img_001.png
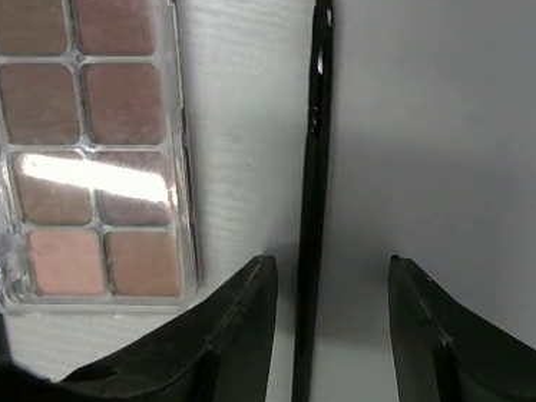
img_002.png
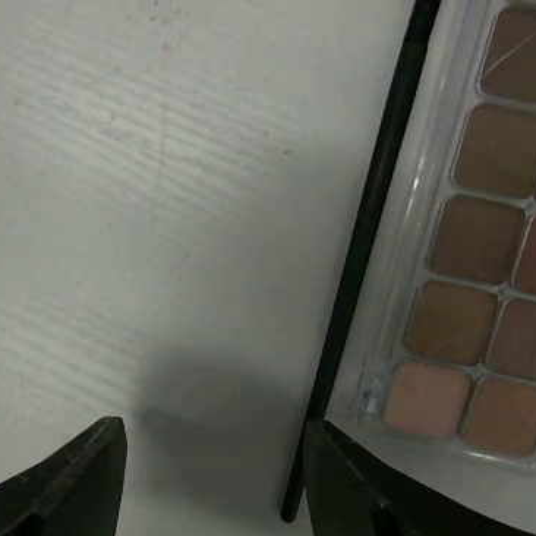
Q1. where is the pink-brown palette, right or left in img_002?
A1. Right

